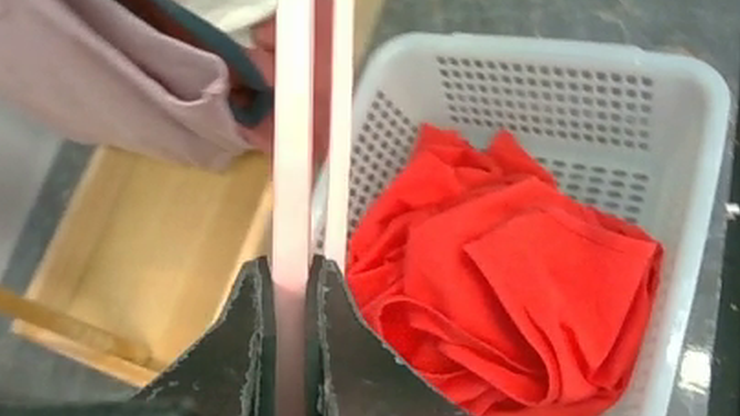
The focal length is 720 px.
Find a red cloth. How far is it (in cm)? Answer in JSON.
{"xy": [510, 290], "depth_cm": 46.2}
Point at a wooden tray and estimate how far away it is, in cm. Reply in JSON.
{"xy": [149, 250], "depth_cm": 73.6}
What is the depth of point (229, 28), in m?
0.66
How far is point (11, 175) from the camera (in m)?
0.83
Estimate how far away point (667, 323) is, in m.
0.42
